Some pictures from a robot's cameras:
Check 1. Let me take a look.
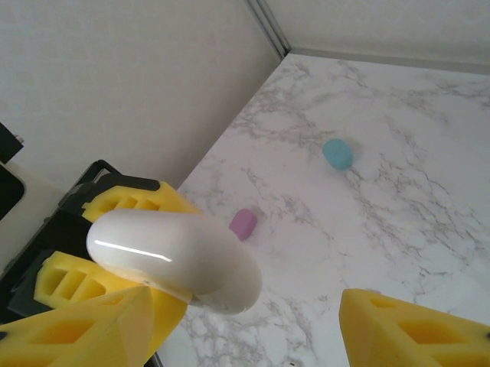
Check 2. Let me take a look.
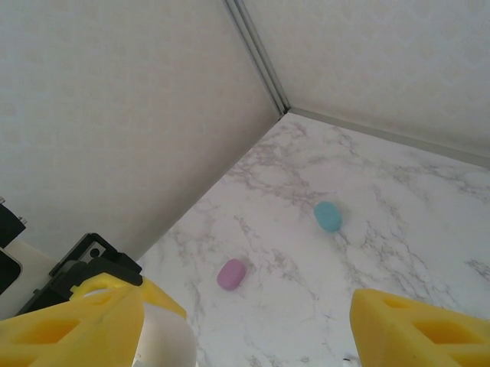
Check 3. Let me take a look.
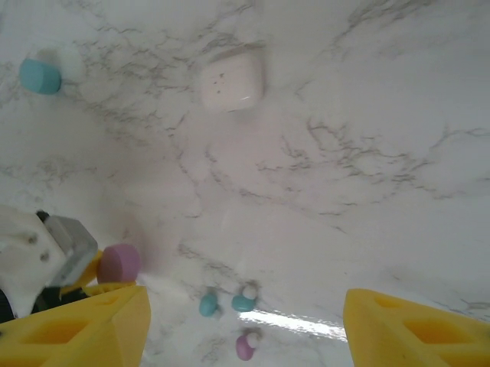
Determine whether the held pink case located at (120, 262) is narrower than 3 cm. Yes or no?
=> no
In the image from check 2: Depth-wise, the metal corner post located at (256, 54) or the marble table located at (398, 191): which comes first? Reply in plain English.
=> The marble table is closer.
